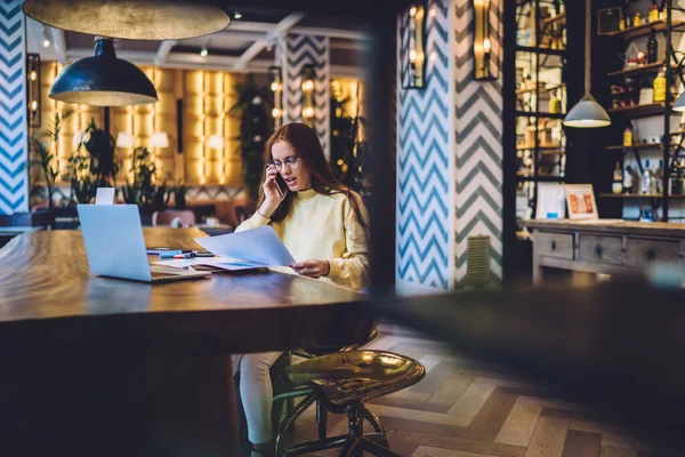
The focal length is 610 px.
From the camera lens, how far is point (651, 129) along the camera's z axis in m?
4.86

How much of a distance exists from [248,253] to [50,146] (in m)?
9.79

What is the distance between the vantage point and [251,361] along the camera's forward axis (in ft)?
6.27

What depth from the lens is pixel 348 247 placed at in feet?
6.79

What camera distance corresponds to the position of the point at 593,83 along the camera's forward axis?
499 centimetres

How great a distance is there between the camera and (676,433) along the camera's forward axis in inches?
10.8

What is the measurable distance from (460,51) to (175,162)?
23.1 ft

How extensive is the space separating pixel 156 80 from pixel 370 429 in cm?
943

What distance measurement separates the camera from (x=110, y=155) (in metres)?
6.70

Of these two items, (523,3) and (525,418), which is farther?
(523,3)

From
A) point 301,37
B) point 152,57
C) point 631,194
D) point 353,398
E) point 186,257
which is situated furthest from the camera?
point 152,57

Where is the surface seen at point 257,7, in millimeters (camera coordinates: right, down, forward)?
(-44, -113, 315)

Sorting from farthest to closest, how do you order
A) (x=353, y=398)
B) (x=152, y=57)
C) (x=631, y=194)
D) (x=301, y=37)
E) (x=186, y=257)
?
(x=152, y=57), (x=301, y=37), (x=631, y=194), (x=186, y=257), (x=353, y=398)

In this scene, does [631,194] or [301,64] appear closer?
[631,194]

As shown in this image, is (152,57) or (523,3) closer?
(523,3)

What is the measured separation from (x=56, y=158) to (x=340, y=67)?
4.97m

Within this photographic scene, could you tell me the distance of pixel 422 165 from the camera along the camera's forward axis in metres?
5.33

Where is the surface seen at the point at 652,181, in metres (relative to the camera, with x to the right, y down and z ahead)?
(2.36, -0.36, 4.67)

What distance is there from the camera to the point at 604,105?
5.03 m

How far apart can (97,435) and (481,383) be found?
222cm

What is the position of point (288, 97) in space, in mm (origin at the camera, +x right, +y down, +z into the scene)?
(-735, -1773, 8320)

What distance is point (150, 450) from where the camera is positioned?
3.67 ft

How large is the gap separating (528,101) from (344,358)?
4.23 metres
